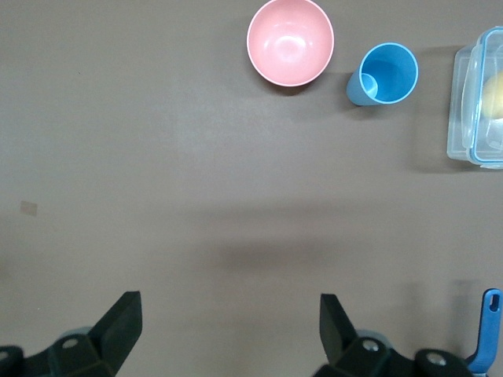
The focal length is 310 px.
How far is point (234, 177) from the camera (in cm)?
54.6
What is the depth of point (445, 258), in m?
0.563
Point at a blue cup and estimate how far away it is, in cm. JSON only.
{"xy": [385, 78], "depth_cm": 49.6}
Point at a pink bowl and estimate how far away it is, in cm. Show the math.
Location: (291, 31)
Endpoints: (247, 43), (333, 43)
Apparent span = 333 − 247 = 86 px
Actual span ≈ 13.6 cm
Distance = focal length × actual span ÷ apparent span = 310 × 13.6 ÷ 86 = 49.0 cm
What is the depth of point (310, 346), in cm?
58.2
